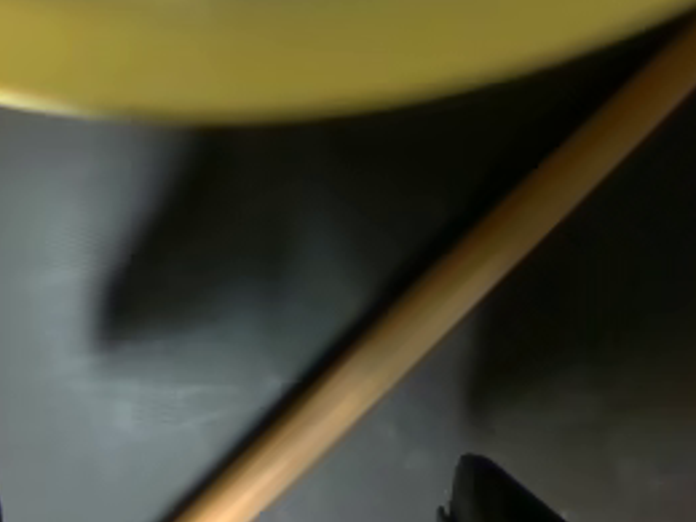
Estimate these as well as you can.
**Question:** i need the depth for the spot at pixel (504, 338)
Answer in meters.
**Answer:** Looks like 0.109 m.

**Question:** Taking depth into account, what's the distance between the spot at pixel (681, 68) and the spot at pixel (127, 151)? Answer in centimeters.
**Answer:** About 6.1 cm apart.

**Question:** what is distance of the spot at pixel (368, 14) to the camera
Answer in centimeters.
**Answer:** That's 9.1 cm.

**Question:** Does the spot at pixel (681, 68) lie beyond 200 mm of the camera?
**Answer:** no

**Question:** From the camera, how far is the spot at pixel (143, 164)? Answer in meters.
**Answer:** That's 0.101 m.

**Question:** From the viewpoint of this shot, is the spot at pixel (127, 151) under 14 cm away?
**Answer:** yes

